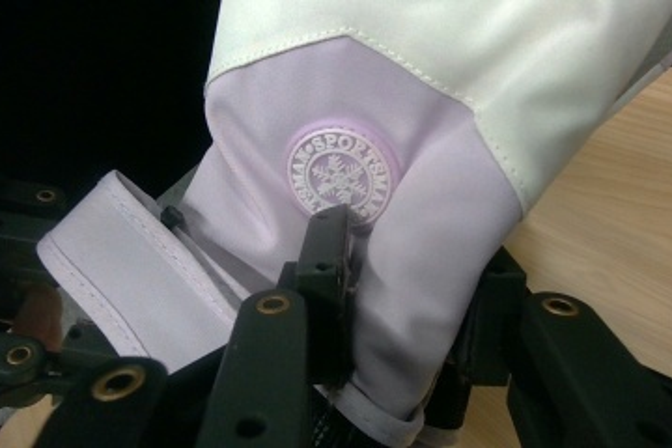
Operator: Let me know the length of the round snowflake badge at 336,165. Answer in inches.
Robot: About 0.9 inches, I think.
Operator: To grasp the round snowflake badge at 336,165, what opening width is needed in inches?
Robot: I'd say 0.6 inches.
